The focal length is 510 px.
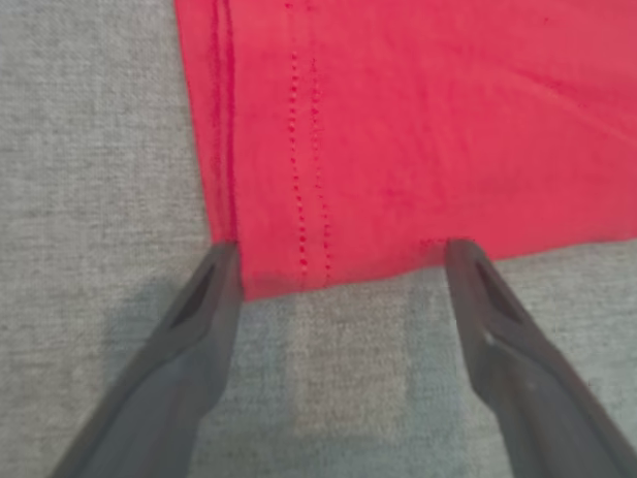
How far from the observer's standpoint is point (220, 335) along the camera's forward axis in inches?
3.45

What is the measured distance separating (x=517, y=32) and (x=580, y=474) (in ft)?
0.360

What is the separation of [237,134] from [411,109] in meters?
0.041

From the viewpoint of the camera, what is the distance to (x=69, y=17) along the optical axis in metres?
0.109

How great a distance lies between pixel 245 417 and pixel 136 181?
0.175 feet

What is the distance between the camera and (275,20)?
0.115 meters

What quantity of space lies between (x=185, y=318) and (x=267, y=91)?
0.176 feet

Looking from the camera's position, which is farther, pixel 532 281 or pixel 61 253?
pixel 532 281

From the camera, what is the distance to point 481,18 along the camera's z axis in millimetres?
127

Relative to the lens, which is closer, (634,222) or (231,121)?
(231,121)

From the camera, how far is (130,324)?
10.3cm

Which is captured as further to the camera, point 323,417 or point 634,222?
point 634,222

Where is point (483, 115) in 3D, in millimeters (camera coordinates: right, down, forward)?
(40, -30, 120)

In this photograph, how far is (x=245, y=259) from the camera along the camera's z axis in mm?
107

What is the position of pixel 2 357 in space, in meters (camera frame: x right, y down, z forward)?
(-0.058, 0.022, 0.098)

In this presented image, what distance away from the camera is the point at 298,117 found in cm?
11.3

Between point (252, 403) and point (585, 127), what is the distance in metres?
0.105

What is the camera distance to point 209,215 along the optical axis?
0.108 meters

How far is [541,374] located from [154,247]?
2.98 inches

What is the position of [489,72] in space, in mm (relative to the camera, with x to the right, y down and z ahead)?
(43, -42, 123)

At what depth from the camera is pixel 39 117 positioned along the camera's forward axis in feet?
0.344
